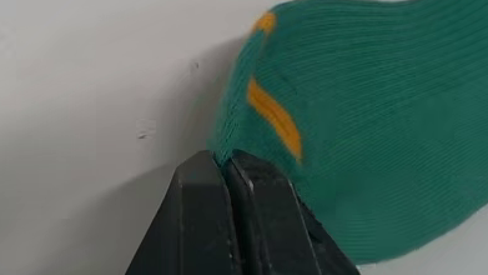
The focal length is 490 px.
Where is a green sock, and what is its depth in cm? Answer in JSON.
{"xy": [405, 113], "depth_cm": 14.3}
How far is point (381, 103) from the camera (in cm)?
14.0
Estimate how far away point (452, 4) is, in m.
0.166
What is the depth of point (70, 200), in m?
0.114
